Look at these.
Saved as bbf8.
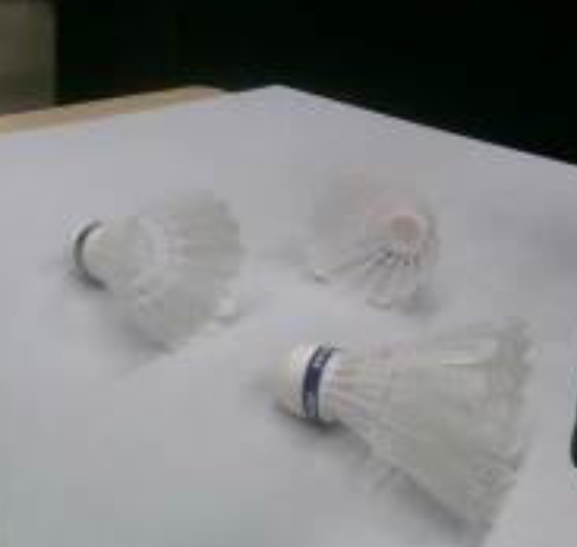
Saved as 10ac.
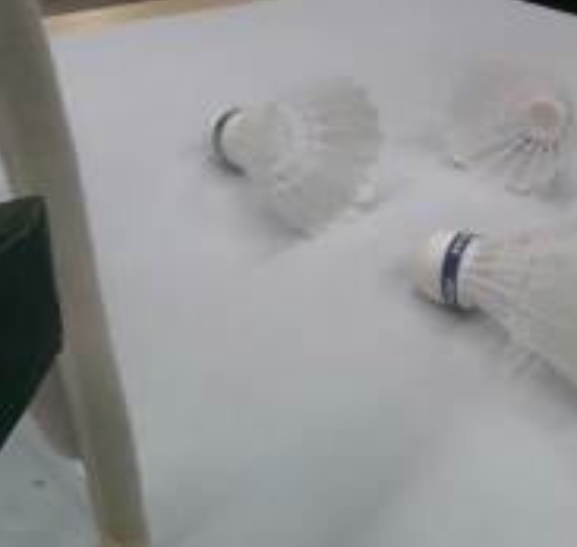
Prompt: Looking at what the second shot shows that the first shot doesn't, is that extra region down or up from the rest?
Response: Down

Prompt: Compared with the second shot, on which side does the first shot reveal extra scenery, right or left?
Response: Right

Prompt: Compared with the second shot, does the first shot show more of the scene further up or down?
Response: Up

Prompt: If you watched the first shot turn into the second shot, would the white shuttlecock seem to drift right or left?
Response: Right

